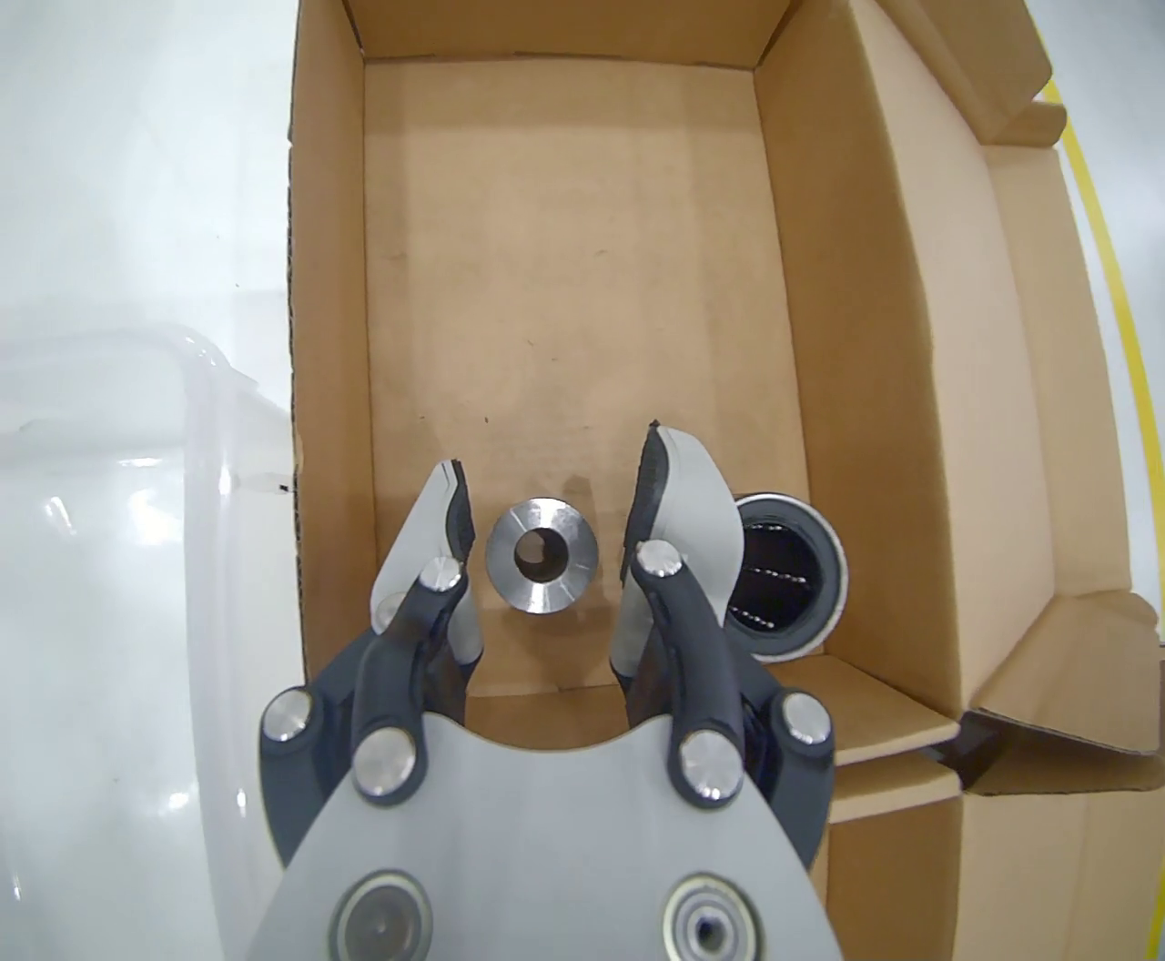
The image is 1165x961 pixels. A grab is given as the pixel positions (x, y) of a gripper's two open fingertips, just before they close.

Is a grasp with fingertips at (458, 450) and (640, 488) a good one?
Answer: No

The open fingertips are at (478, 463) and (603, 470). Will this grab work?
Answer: No

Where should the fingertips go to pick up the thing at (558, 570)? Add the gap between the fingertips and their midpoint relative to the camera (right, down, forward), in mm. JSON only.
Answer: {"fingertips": [[466, 567], [612, 530]], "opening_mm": 64, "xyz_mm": [-13, 37, 187]}

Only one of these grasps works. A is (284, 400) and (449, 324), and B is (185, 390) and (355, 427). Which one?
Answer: B

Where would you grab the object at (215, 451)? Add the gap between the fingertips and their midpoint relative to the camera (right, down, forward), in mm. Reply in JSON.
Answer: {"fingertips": [[245, 550], [267, 349]], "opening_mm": 59, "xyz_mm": [-91, -4, 124]}

